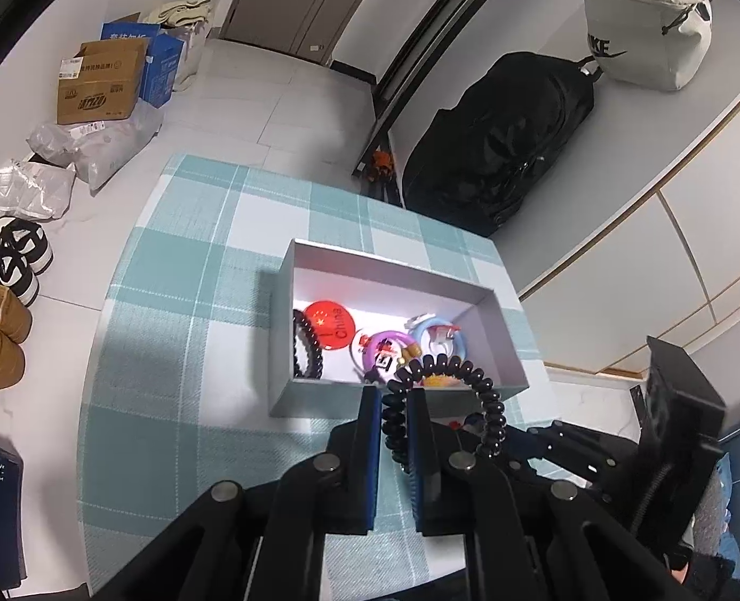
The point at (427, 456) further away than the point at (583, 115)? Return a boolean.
False
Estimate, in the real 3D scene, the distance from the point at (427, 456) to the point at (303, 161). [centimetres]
Approx. 119.3 centimetres.
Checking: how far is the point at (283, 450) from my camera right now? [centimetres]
Approx. 18.3 centimetres.
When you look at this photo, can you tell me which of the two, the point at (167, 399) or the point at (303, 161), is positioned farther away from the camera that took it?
The point at (303, 161).
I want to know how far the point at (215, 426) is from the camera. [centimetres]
Approx. 17.2 centimetres.
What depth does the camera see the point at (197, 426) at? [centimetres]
Approx. 16.7 centimetres.
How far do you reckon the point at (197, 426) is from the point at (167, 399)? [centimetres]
Approx. 2.5 centimetres.
